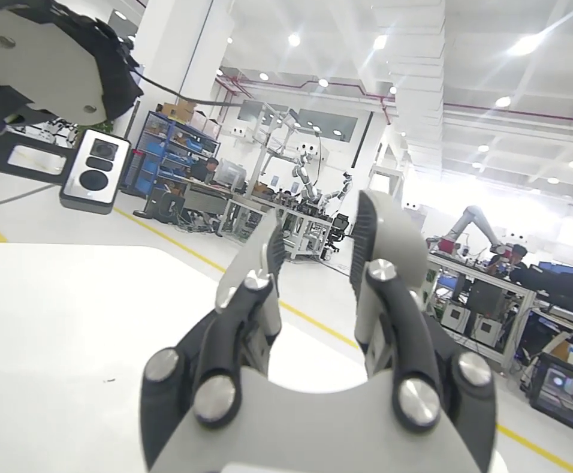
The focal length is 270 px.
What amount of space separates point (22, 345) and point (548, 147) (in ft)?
26.32

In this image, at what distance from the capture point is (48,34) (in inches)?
4.90

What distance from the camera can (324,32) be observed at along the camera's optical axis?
516.5 cm

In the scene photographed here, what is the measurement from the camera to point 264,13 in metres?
5.42

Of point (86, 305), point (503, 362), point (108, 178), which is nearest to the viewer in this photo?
point (108, 178)

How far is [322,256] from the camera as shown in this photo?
4.96 meters

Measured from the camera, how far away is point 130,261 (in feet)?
2.46

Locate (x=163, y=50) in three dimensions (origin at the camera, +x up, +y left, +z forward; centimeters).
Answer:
(289.1, 186.7, 411.0)

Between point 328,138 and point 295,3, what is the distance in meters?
3.20

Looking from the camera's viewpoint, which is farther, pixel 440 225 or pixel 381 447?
pixel 440 225

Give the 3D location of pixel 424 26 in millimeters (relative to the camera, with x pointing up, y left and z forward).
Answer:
(3486, -2295, 3846)

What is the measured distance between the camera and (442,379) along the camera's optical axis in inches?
2.58

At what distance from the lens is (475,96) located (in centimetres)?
497.1

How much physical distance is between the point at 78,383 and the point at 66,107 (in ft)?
1.14

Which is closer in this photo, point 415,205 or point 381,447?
point 381,447

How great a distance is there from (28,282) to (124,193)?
178.92 inches

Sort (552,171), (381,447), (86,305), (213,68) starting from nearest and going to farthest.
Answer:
(381,447) < (86,305) < (213,68) < (552,171)

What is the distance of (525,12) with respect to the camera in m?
3.37

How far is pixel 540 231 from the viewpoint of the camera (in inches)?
206.74

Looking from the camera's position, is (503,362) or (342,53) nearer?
(503,362)

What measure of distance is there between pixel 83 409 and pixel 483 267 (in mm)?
3854

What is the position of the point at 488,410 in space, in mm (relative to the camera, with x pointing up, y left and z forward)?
(-37, -44, 57)

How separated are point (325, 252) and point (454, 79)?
444.7cm
